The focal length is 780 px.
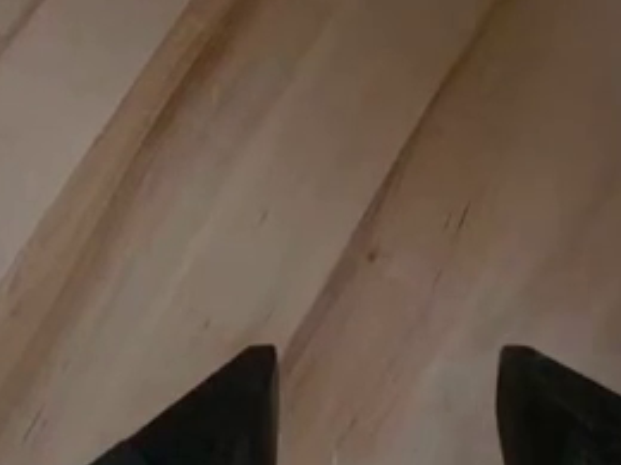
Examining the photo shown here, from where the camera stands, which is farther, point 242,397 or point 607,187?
point 607,187

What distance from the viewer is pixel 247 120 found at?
274 mm

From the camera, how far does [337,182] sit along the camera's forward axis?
0.274m

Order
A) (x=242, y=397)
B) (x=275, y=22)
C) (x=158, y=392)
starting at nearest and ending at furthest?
(x=242, y=397), (x=158, y=392), (x=275, y=22)

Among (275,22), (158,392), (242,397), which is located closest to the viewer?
(242,397)

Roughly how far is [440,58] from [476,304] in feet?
0.300

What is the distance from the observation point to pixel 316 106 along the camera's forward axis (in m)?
0.278

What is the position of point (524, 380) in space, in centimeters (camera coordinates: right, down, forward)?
(2.6, 1.8, 9.4)

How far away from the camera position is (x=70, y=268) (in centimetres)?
25.9

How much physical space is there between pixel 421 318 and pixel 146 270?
0.096 meters

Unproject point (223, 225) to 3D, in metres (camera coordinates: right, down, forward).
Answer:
(-0.030, -0.002, 0.267)

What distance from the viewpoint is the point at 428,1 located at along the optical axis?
0.290 m

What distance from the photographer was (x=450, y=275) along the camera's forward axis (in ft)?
0.896

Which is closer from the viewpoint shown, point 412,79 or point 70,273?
point 70,273

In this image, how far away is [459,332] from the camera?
0.270 metres

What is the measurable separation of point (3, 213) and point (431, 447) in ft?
0.538

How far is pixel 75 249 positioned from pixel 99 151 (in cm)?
3.4

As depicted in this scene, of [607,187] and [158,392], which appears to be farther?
[607,187]

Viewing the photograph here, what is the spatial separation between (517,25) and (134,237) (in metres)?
0.162

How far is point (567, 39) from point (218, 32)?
131 millimetres

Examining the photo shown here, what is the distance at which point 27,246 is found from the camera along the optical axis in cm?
25.8

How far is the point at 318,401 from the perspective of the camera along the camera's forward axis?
261 millimetres

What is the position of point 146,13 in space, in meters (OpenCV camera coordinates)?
(-0.058, -0.077, 0.276)
